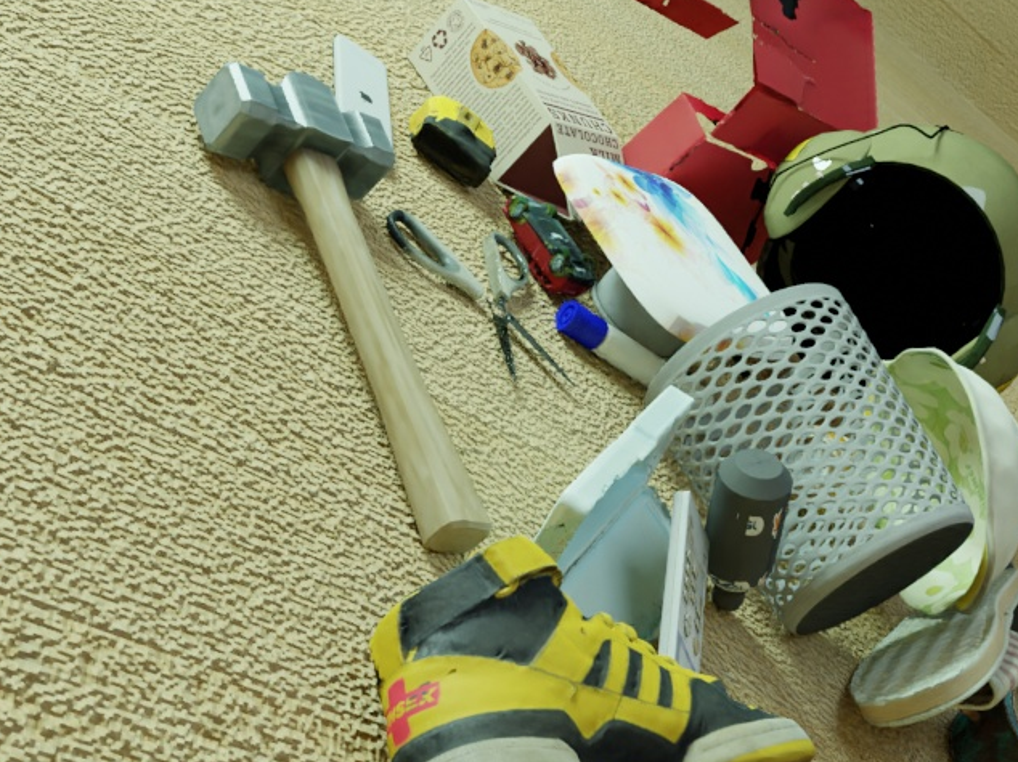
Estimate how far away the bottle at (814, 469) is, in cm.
111.2
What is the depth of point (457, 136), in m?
1.064
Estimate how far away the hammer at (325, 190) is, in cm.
82.6
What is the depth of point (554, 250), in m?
1.049
